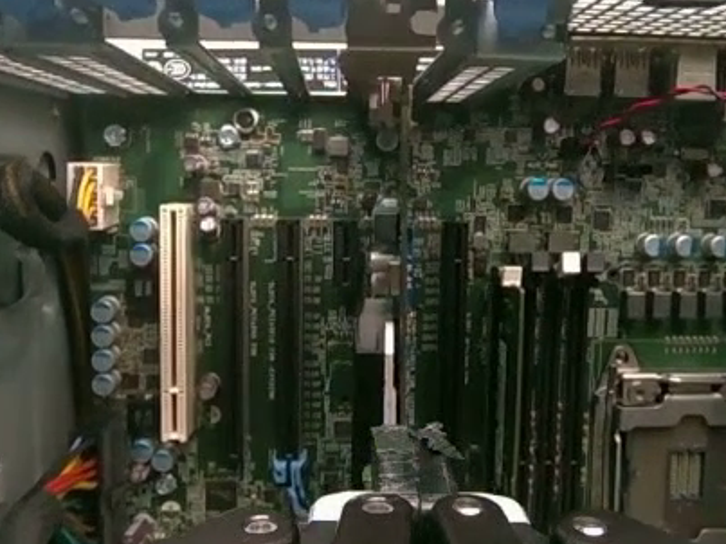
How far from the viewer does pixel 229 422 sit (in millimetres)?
274

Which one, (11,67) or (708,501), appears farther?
(708,501)

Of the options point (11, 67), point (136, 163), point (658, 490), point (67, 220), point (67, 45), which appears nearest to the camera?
point (67, 45)

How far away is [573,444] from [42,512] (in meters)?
0.188

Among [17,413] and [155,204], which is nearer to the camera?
[17,413]

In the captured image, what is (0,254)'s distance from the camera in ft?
0.700

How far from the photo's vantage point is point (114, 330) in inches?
10.32

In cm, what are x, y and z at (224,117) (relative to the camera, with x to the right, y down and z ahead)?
(-5.1, -5.7, 26.0)

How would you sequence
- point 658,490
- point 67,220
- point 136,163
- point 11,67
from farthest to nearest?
point 658,490
point 136,163
point 67,220
point 11,67

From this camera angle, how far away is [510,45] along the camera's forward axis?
0.505 ft

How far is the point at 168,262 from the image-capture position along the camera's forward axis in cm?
25.2

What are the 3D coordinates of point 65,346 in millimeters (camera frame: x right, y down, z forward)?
(-109, 27, 264)

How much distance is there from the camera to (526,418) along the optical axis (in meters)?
0.275

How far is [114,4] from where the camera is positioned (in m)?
0.142

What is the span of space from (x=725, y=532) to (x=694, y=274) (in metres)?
0.104

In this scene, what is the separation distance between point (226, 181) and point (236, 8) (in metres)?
0.124

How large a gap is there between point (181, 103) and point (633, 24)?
0.157 metres

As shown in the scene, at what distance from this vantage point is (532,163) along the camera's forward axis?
0.871ft

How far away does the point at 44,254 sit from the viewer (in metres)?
0.246

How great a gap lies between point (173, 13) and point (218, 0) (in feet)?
0.049

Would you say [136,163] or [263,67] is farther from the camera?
[136,163]

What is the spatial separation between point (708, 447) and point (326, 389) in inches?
6.01

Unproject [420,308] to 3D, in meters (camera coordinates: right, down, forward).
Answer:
(0.022, 0.014, 0.272)
